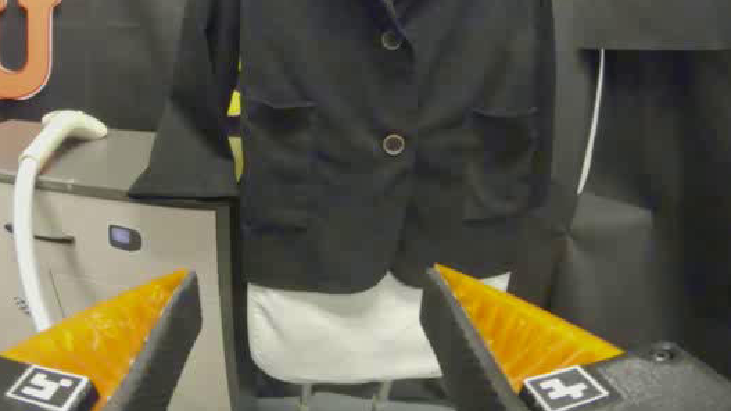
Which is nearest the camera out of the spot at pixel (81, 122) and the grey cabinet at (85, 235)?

The grey cabinet at (85, 235).

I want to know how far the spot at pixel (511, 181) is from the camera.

~499 millimetres.

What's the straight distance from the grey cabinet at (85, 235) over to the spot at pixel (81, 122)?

~246 millimetres.

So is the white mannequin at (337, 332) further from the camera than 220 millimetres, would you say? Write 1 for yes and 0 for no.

1

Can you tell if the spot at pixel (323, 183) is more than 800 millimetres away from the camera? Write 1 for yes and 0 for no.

0

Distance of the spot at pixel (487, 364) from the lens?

~100 millimetres.

